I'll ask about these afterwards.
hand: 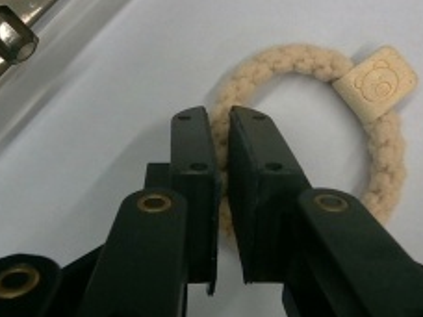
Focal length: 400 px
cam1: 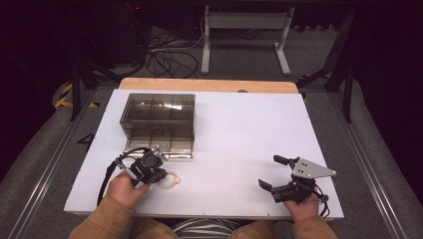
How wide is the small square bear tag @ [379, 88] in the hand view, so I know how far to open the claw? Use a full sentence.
The width of the small square bear tag @ [379, 88] in the hand view is 1.8cm.
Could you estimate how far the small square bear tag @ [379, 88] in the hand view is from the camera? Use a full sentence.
The scene depth at the small square bear tag @ [379, 88] in the hand view is 10.5cm.
